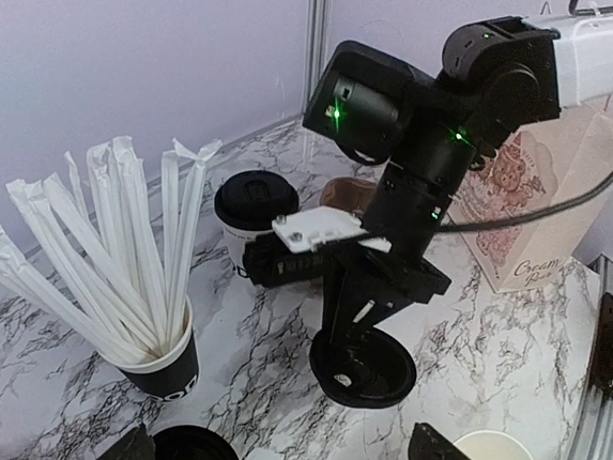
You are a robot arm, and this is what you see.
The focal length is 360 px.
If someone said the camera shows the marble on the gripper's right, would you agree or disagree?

Disagree

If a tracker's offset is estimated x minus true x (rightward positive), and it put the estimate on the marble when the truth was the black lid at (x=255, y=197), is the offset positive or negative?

Negative

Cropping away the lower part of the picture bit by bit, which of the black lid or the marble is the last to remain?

The black lid

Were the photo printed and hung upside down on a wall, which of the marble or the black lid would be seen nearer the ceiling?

The marble

